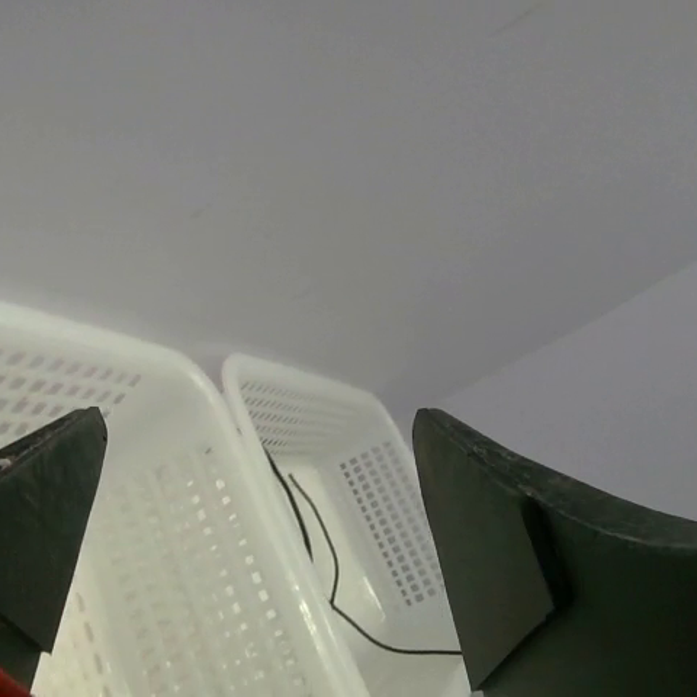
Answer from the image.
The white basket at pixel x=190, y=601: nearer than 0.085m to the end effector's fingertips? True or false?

False

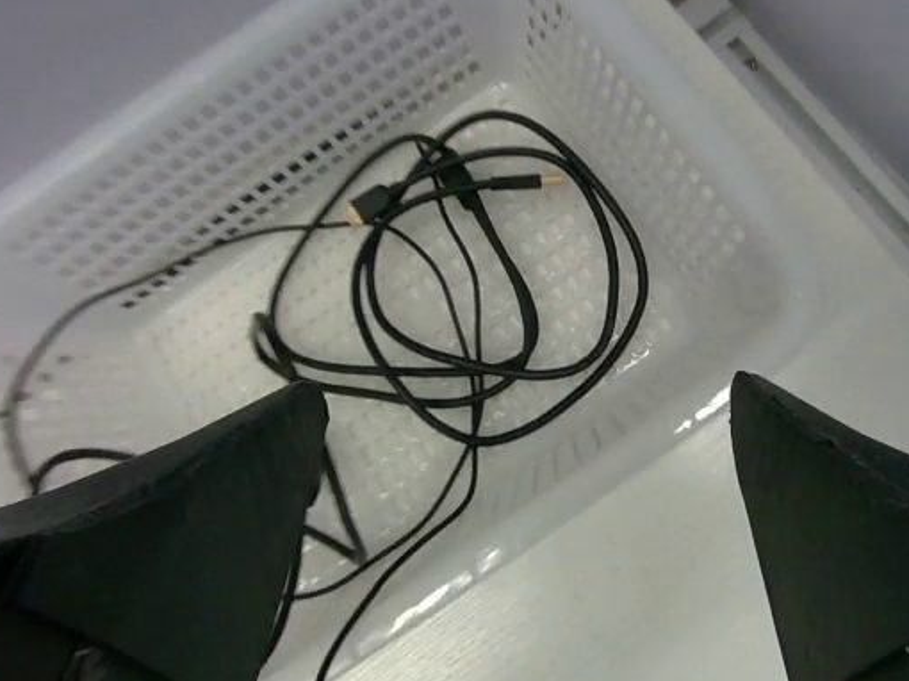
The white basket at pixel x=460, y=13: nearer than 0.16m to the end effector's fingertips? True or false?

False

